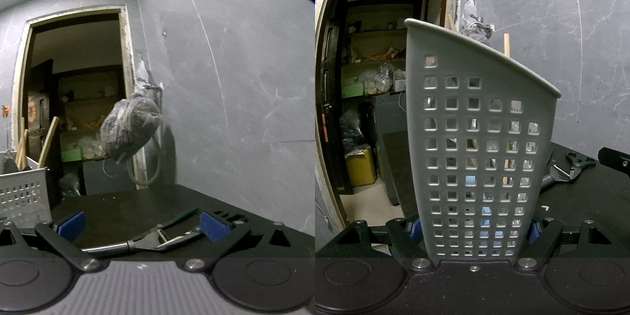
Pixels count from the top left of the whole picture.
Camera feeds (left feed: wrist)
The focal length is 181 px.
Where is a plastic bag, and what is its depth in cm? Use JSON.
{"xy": [131, 128], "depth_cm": 67.6}
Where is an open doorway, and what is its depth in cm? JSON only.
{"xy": [77, 97], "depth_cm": 211.7}
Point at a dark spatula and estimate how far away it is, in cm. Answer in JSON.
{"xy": [10, 165], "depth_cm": 20.4}
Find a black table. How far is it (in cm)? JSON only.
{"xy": [116, 208], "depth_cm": 49.1}
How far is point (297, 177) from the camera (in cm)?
20.9
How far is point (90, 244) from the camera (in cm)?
28.5
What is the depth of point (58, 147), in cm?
195.8
